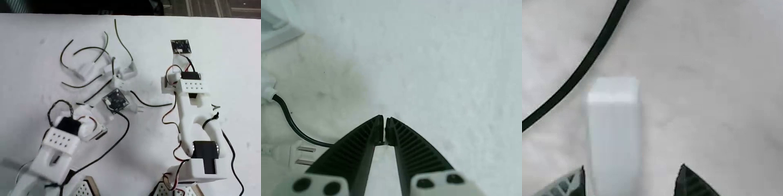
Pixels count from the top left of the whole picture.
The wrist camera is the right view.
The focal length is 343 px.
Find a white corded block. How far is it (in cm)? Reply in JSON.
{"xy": [613, 134], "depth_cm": 14.7}
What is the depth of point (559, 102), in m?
0.176
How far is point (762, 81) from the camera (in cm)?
15.2
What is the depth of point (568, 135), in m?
0.176
